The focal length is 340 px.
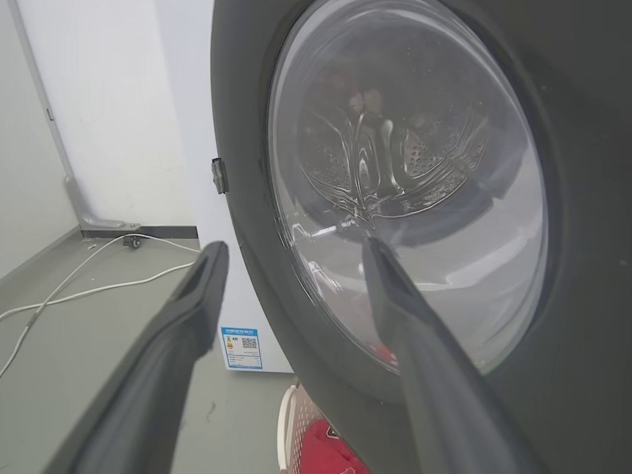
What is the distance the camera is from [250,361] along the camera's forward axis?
2.194ft

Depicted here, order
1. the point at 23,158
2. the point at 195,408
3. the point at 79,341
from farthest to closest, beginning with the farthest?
the point at 23,158 → the point at 79,341 → the point at 195,408

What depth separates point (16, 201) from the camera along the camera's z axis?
94.2cm

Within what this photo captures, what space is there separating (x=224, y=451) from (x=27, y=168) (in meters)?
0.998

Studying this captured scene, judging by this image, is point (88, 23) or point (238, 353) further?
point (88, 23)

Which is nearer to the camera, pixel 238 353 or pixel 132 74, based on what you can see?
pixel 238 353

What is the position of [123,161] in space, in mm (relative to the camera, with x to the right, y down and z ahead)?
(-650, -253, 1105)

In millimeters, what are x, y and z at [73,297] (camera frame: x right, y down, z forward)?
(-709, 178, 961)

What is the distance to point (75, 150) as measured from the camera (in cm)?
109.4

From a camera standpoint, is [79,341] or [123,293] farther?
[123,293]

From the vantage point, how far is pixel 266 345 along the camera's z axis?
2.100ft

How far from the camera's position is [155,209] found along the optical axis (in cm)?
119.0

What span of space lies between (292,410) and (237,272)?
0.729 feet

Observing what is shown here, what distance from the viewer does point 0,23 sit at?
2.752 feet

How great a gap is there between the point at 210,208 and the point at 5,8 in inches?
38.81

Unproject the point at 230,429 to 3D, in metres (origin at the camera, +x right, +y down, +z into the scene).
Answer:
(-0.155, 0.348, 0.610)

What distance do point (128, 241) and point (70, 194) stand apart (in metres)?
0.252

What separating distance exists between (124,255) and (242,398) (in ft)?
2.476

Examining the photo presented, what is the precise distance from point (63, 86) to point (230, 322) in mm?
960

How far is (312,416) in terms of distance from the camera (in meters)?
0.561

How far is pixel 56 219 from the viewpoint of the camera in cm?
108.9

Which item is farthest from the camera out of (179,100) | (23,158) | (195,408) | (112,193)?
(112,193)

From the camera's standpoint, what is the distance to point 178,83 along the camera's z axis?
0.417m
